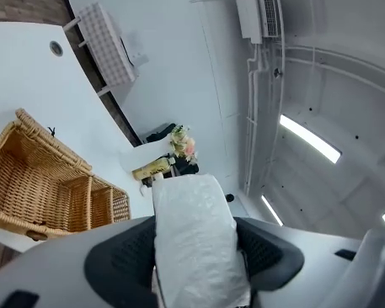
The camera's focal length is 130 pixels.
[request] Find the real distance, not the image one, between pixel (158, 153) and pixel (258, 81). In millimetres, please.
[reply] 2730 mm
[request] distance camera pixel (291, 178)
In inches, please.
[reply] 125.9 in
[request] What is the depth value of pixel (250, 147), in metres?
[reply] 3.423 m
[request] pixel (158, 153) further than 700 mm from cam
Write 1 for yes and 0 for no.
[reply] 0
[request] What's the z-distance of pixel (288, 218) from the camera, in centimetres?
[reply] 375.6 cm
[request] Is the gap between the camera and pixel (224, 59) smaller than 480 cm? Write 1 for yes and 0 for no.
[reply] 1
